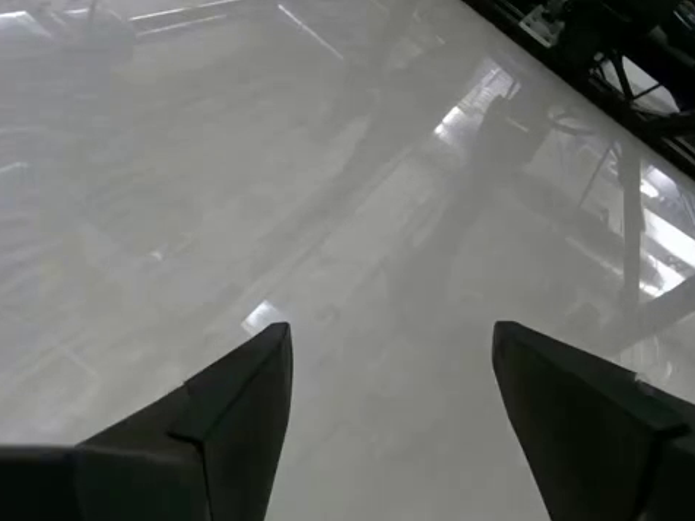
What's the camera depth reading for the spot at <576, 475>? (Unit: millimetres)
74 mm.
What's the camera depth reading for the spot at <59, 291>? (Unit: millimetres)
163 mm.
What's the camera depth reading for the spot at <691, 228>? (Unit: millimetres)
509 mm.
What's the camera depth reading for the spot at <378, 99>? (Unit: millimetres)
351 mm.
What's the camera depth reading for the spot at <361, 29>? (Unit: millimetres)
412 mm.
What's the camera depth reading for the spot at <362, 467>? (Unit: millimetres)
176 mm.
